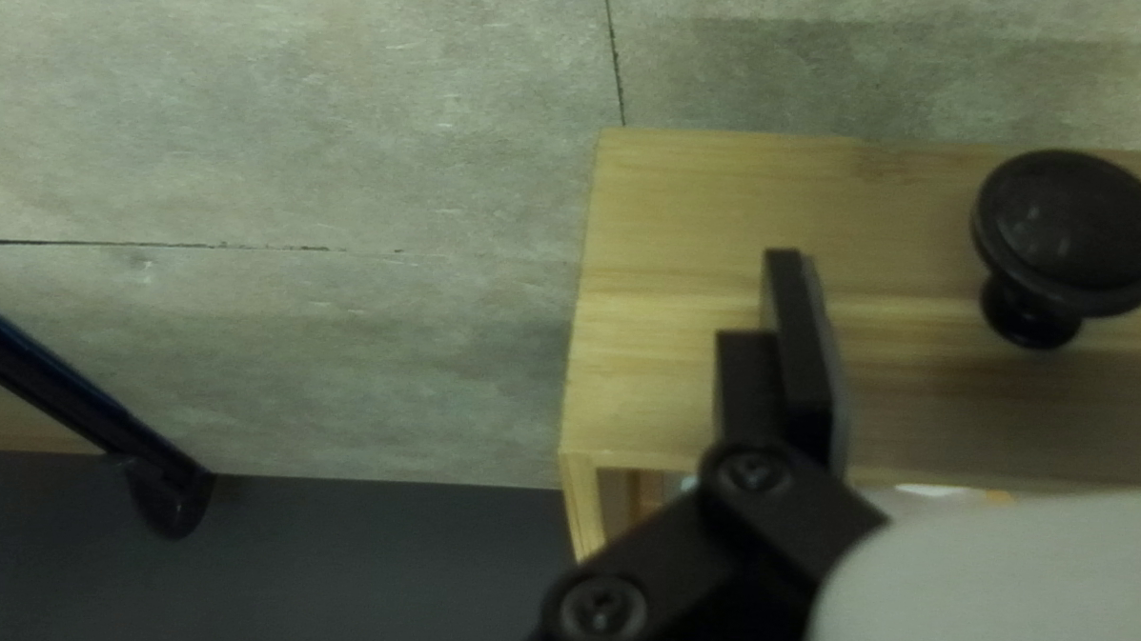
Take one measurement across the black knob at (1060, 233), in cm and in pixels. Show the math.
Actual size ≈ 2.9 cm
Edge pixels: (1021, 155), (1102, 315)
Apparent size = √((1102 - 1021)² + (315 - 155)²) = 179 px
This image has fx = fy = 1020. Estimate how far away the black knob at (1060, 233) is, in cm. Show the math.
Depth = focal length × actual size / apparent size = 1020 × 2.9 / 179 = 16.5 cm
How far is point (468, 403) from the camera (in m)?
0.535
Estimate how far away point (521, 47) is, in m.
0.286
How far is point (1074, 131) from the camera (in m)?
0.304
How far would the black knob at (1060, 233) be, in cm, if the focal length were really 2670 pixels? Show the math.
Depth = focal length × actual size / apparent size = 2670 × 2.9 / 179 = 43.3 cm
